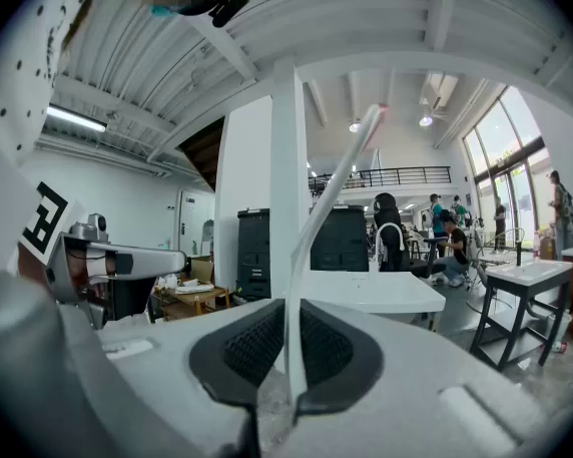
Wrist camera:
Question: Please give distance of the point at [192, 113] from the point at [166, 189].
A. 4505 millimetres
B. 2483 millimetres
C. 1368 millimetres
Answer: B. 2483 millimetres

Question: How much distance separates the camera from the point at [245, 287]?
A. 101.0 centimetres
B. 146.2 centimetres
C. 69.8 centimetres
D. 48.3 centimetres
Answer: B. 146.2 centimetres

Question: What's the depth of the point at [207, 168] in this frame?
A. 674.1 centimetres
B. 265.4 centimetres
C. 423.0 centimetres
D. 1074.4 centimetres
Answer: B. 265.4 centimetres

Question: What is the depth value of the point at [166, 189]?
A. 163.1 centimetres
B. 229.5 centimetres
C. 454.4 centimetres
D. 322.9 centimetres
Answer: D. 322.9 centimetres

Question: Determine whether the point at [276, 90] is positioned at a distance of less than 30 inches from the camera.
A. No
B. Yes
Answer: A. No

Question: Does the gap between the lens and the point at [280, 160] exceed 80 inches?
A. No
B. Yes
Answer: A. No

